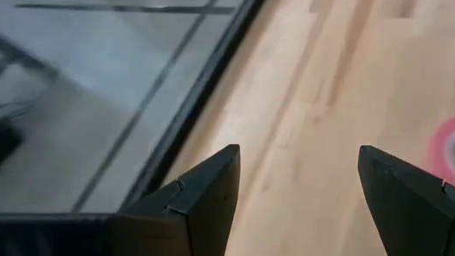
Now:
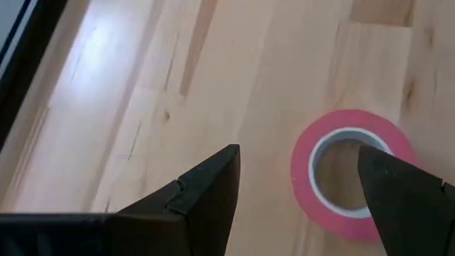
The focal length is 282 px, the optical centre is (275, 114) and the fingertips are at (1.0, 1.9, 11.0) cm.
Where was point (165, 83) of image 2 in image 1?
[316, 98]
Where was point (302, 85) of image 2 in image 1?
[431, 100]
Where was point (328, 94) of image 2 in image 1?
[454, 107]
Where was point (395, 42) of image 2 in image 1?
out of view
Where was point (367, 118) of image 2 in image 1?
out of view
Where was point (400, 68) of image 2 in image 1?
out of view
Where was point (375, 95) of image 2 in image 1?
out of view
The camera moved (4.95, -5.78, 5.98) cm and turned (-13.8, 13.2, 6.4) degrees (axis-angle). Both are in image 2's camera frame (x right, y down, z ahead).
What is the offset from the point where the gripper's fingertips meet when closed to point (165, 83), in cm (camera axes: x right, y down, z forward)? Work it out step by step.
In image 1: (316, 98)
Lens distortion: small
With the camera's turn undone = (316, 98) rotated by (13.8, -13.2, -6.4) degrees = (245, 27)
Shift in x = 245 − 165 = 80 px
Pixels from centre = 245 − 275 = -30 px
Depth = (focal length × move right − pixels from centre × move ahead) ÷ shift = (282 × 4.95 − (-30) × 5.98) ÷ 80 = (1395.9 − (-179.4)) ÷ 80 = 1575.3 ÷ 80 = 19.7 cm
Right of the camera = (x − centre x) × depth ÷ focal length = (165 − 275) × 19.7 ÷ 282 = -7.7 cm
Down from the camera = (y − centre y) × depth ÷ focal length = (83 − 114) × 19.7 ÷ 282 = -2.2 cm
Offset = (right, down, depth) − fingertips = (-7.7, -2.2, 19.7) − (1.0, 1.9, 11.0) = (-8.7, -4.1, 8.7) cm
Would the fingertips close on that exact spot? no
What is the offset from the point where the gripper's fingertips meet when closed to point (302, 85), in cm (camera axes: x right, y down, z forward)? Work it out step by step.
In image 1: (431, 100)
Lens distortion: small
With the camera's turn undone = (431, 100) rotated by (13.8, -13.2, -6.4) degrees = (353, 21)
Shift in y = 21 − 85 = -64 px
Pixels from centre = 21 − 114 = -93 px
Depth = (focal length × move down − pixels from centre × move ahead) ÷ shift = (282 × (-5.78) − (-93) × 5.98) ÷ (-64) = (-1629.96 − (-556.14)) ÷ (-64) = -1073.82 ÷ (-64) = 16.8 cm
Right of the camera = (x − centre x) × depth ÷ focal length = (302 − 275) × 16.8 ÷ 282 = 1.6 cm
Down from the camera = (y − centre y) × depth ÷ focal length = (85 − 114) × 16.8 ÷ 282 = -1.7 cm
Offset = (right, down, depth) − fingertips = (1.6, -1.7, 16.8) − (1.0, 1.9, 11.0) = (0.6, -3.6, 5.8) cm
Would the fingertips close on that exact spot? no
